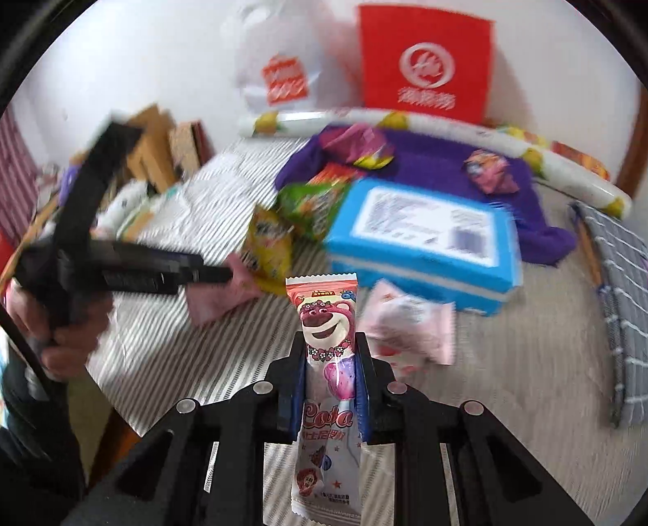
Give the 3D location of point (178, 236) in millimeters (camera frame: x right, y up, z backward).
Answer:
(-207, 40, -317)

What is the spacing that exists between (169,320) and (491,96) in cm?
68.5

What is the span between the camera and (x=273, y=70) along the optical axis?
14.78 inches

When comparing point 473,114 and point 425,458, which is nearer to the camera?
point 425,458

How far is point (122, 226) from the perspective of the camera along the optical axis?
800 millimetres

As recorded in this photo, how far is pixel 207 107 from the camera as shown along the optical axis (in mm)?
628

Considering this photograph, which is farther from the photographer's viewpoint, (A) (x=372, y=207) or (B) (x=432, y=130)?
(B) (x=432, y=130)

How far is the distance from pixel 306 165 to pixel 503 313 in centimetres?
29.4

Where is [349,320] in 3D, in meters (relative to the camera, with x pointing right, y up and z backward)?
(0.012, -0.026, -0.111)

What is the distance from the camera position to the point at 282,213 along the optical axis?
0.236 metres

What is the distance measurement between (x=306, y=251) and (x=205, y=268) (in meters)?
0.118

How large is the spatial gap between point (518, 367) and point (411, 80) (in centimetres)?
44.7

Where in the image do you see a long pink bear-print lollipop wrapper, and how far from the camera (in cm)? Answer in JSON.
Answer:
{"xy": [327, 332], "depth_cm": 10.5}

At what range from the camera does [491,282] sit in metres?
0.161

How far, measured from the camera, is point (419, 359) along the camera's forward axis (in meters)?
0.169

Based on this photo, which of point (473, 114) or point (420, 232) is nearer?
point (420, 232)

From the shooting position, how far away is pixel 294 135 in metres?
0.449

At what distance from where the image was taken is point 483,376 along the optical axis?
0.160 metres

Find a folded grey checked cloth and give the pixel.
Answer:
(620,291)
